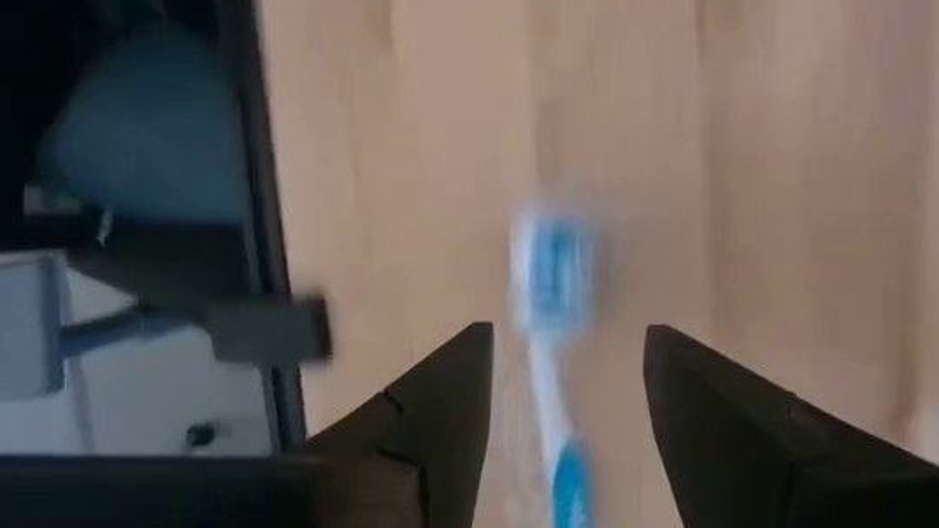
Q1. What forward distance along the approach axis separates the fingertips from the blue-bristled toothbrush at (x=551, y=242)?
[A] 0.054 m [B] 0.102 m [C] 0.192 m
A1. A

